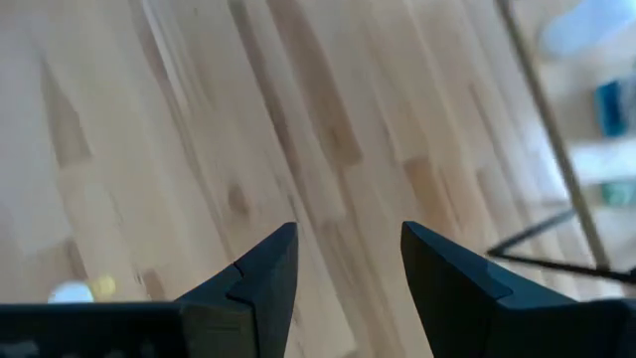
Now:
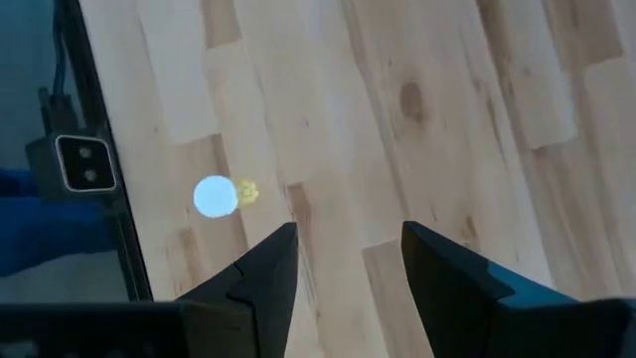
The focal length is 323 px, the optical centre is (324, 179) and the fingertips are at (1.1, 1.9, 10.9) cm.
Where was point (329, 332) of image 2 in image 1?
out of view
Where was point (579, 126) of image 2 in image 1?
[347, 207]
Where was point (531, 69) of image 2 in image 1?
[313, 172]
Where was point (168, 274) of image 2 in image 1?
out of view
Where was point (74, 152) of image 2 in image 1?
out of view
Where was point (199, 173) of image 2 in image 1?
[54, 278]
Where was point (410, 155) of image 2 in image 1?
[239, 238]
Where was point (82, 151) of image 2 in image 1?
out of view
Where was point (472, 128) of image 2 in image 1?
[280, 215]
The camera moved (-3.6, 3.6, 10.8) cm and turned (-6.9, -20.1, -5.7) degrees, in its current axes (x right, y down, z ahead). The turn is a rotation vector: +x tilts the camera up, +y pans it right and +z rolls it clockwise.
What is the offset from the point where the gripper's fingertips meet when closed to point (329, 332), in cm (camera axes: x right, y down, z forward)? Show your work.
In image 1: out of view, so can't triangulate
Estimated depth ≈ 25.7 cm
Right of the camera = (x - centre x) * depth / focal length = (329 - 324) * 25.7 / 323 = 0.4 cm
Down from the camera = (y - centre y) * depth / focal length = (332 - 179) * 25.7 / 323 = 12.2 cm
From the fingertips = (right, down, depth) - fingertips = (0.4, 12.2, 25.7) - (1.1, 1.9, 10.9) = (-0.7, 10.3, 14.8) cm
Between the fingers? no
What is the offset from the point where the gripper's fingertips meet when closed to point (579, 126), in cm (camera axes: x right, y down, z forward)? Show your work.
In image 1: (347, 207)
Lens distortion: small
Without the rotation = (347, 207) rotated by (6.9, 20.1, 5.7) degrees = (467, 177)
Parallax in x = 467 - 579 = -112 px
Pixels from centre = 467 - 324 = 143 px
Depth = (focal length * move right - pixels from centre * move ahead) / parallax = (323 * (-3.6) - 143 * 10.8) / (-112) = (-1162.8 - 1544.4) / (-112) = -2707.2 / (-112) = 24.2 cm
Right of the camera ≈ 19.4 cm
Down from the camera ≈ -4.0 cm
From the fingertips = (right, down, depth) - fingertips = (19.4, -4.0, 24.2) - (1.1, 1.9, 10.9) = (18.3, -5.9, 13.3) cm
Between the fingers? no
